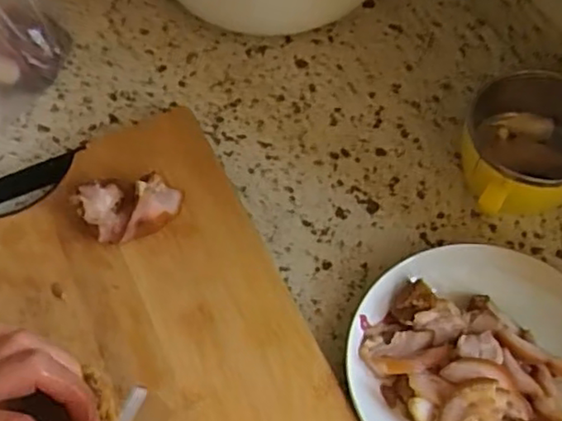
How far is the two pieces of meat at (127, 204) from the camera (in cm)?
43.6
